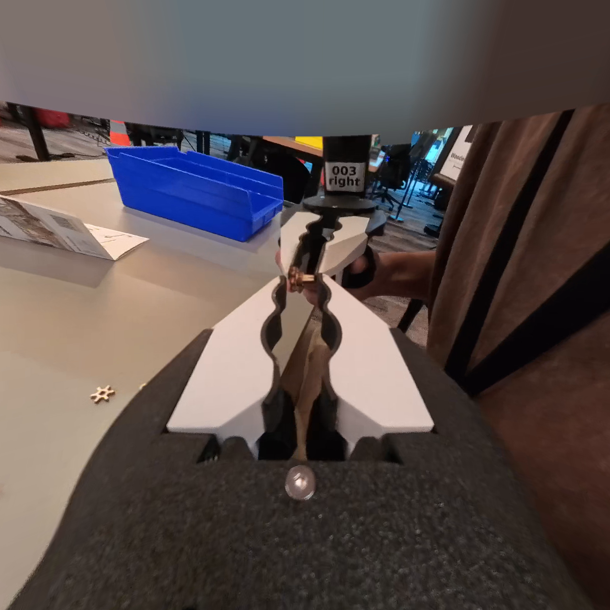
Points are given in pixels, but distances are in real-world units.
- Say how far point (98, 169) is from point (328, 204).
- 0.756 metres.
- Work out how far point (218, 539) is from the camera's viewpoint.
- 0.043 metres.
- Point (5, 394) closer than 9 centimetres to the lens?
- No.
